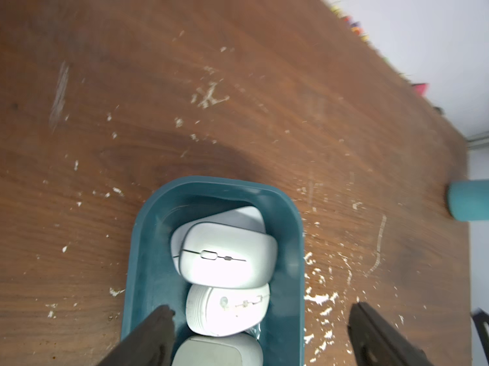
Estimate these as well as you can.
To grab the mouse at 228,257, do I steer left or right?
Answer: Left.
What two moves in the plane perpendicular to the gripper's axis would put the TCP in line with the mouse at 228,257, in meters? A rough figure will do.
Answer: Left: 0.03 m and down: 0.06 m.
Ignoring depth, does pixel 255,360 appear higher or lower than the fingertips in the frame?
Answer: Lower.
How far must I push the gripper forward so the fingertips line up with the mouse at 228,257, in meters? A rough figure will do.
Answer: 0.10 m.
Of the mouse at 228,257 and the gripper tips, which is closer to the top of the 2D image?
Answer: The mouse at 228,257.
